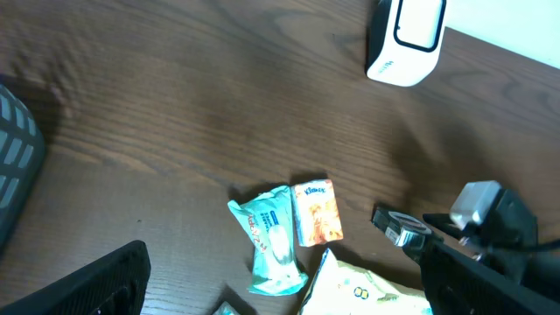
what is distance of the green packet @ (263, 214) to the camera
12.4in.

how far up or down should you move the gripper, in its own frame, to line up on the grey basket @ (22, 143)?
0.9in down.

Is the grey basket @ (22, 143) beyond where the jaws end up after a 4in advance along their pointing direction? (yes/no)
Yes.

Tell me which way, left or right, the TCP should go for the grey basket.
Left.

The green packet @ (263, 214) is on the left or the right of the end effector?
Left.

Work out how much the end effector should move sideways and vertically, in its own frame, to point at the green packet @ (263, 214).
0.8in to the left; 4.9in down.

